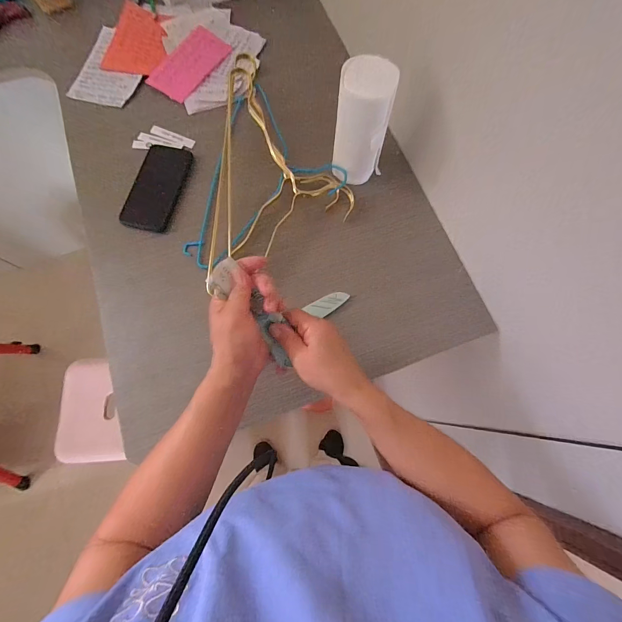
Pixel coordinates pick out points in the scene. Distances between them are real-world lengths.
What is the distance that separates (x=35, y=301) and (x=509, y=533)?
1831 millimetres

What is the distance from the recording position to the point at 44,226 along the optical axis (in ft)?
4.523

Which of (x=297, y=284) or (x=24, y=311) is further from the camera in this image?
(x=24, y=311)

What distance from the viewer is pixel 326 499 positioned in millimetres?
270

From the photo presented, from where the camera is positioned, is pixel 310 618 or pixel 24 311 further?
pixel 24 311

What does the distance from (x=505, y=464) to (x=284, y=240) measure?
555mm

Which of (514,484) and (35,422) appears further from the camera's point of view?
(35,422)

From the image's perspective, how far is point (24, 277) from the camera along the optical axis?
136.8 cm

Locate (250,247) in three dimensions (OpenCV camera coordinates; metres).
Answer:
(-0.091, -0.095, 0.470)

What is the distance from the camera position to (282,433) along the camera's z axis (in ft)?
4.095

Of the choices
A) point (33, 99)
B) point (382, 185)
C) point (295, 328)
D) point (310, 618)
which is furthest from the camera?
point (33, 99)

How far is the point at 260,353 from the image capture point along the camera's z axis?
0.338 m

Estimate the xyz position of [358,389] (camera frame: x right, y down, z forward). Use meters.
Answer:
(0.048, 0.079, 0.317)

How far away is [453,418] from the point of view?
0.691 metres

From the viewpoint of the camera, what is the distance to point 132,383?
0.437 metres

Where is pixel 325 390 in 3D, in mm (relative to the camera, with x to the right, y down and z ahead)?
(15, 81, 319)

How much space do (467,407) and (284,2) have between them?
88.7 centimetres

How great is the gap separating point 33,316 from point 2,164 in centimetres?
62.3

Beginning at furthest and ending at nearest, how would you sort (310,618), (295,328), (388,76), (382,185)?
(382,185) > (388,76) > (295,328) > (310,618)

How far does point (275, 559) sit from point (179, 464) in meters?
0.140

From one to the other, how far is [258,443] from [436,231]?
1054mm

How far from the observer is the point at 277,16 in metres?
0.618

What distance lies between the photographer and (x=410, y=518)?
246 mm
